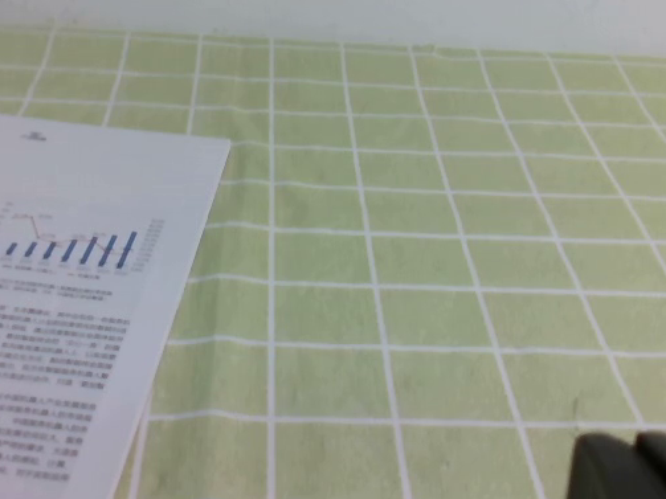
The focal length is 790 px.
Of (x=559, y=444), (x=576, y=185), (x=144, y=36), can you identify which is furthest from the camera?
(x=144, y=36)

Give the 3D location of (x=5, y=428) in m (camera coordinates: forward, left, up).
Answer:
(0.289, 0.120, -0.066)

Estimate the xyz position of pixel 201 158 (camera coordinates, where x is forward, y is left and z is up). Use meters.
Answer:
(0.447, 0.074, 0.051)

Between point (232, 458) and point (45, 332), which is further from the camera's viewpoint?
point (45, 332)

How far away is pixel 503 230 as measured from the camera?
41.9 cm

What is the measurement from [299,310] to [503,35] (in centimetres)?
32.7

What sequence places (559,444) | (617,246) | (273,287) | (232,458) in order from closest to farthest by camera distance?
(232,458), (559,444), (273,287), (617,246)

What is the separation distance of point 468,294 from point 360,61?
0.243 m

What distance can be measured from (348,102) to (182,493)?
12.05 inches

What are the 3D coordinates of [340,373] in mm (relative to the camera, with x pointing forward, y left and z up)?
(328, -3, -52)

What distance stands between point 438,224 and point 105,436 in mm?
207

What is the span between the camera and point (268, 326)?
346mm

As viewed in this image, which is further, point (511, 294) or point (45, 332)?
point (511, 294)

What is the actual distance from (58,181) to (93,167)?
22 mm

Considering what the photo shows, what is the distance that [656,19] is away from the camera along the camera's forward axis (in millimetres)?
592

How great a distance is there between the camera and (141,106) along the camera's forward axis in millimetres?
486

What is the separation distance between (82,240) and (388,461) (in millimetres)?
184

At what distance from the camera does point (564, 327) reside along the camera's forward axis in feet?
1.197

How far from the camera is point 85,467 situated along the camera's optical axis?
0.279 metres

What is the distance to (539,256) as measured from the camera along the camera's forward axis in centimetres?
40.6

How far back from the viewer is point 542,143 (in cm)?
49.4

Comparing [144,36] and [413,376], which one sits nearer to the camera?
[413,376]

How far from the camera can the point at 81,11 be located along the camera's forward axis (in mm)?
553
